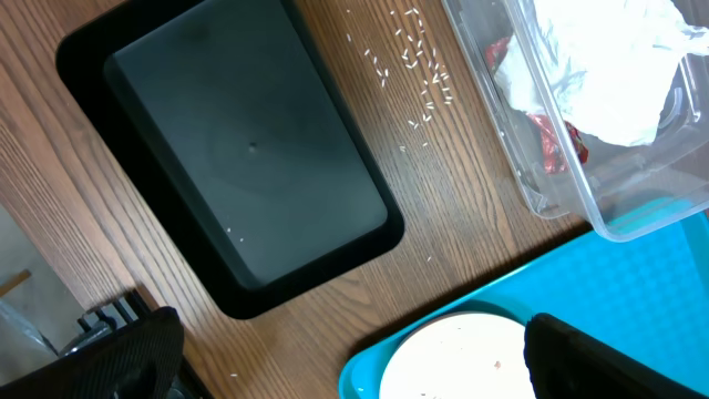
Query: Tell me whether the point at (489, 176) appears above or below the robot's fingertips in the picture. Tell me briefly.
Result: The point at (489, 176) appears above the robot's fingertips in the picture.
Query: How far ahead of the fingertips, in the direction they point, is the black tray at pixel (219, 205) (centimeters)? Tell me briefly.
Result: 23.2 centimetres more.
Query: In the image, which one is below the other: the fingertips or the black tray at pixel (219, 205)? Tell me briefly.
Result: The fingertips appear below the black tray at pixel (219, 205) in the image.
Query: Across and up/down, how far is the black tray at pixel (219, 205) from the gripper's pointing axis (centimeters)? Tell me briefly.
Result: You'd move 12.9 centimetres left and 8.2 centimetres down.
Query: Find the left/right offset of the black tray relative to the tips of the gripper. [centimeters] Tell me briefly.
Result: 12.9 centimetres left to line up with the black tray.
